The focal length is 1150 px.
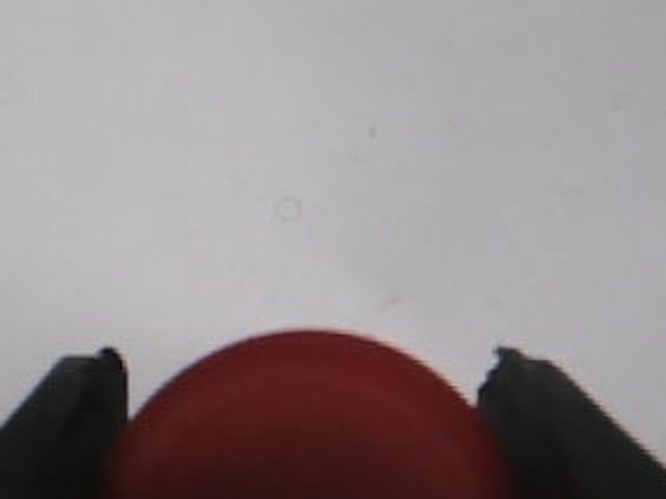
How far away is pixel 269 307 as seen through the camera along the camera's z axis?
24.3 centimetres

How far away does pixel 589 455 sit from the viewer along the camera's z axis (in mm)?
102

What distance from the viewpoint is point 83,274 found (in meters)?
0.241

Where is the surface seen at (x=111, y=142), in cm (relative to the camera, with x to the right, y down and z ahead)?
(-4.8, -2.3, 24.8)

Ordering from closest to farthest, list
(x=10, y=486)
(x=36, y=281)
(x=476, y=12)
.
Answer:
(x=10, y=486), (x=36, y=281), (x=476, y=12)

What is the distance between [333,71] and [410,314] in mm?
57

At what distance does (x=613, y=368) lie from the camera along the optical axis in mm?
246

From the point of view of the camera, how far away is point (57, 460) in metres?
0.100

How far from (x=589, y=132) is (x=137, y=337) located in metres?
0.109

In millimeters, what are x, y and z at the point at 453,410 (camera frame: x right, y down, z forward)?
(11, 15, 109)

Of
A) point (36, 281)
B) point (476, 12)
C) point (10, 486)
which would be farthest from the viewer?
point (476, 12)

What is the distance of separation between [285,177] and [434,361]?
0.164ft

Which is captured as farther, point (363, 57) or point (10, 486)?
point (363, 57)

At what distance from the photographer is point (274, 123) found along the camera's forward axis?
251 mm

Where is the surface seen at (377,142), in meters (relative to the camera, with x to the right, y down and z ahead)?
(0.010, -0.024, 0.252)

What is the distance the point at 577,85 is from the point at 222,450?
0.581 feet

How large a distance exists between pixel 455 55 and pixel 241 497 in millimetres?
173

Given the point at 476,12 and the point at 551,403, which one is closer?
the point at 551,403

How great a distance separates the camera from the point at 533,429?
0.365ft

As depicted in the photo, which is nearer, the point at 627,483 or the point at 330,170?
the point at 627,483

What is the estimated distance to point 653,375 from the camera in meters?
0.247

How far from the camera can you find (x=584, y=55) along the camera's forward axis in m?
0.261

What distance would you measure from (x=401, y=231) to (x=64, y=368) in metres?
0.137
